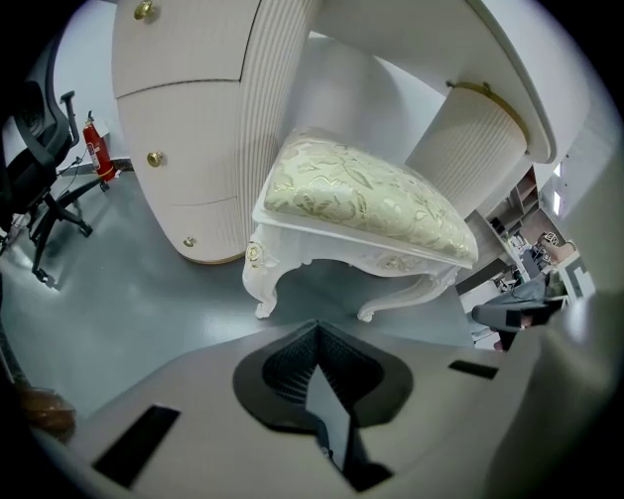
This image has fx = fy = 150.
**Question:** Say the depth of the spot at (x=281, y=121). Report lengths in inches.
**Answer:** 13.5 in.

**Question:** Say the depth of the stool at (x=363, y=200). Report lengths in inches.
**Answer:** 5.6 in.

**Question:** Say the depth of the spot at (x=441, y=258). Report lengths in inches.
**Answer:** 7.2 in.

**Question:** Say the depth of the spot at (x=176, y=266). Report lengths in inches.
**Answer:** 15.8 in.

**Question:** Say the depth of the spot at (x=271, y=222). Report lengths in inches.
**Answer:** 5.4 in.

